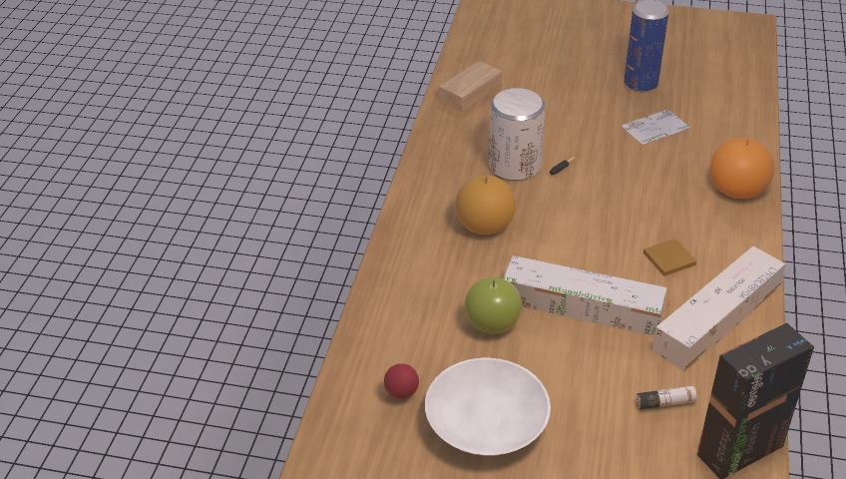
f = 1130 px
Q1. How far away from the viewer does the ball located at (401, 381) sit?
A1. 1.26 m

Q2. How far does the tile located at (669, 256) sit from the surface at (739, 469)?
A2. 0.33 m

Q3. Work out how far the card located at (654, 127) is from the box located at (753, 399).
A3. 0.63 m

Q4. Is the card located at (654, 127) less than 3 m away from where the picture was taken?
A4. yes

Q5. Which of the box located at (753, 399) or the tile located at (669, 256) is the shorter distance from the camera?
A5. the box

Q6. In three-dimensional space, how far apart are the surface at (658, 118) and the ball located at (401, 381)?
A6. 0.66 m

Q7. Distance from camera: which is greater, the surface at (739, 469) or the surface at (478, 207)?
A7. the surface at (478, 207)

Q8. what is distance of the surface at (478, 135) to the camera
A8. 1.66 m

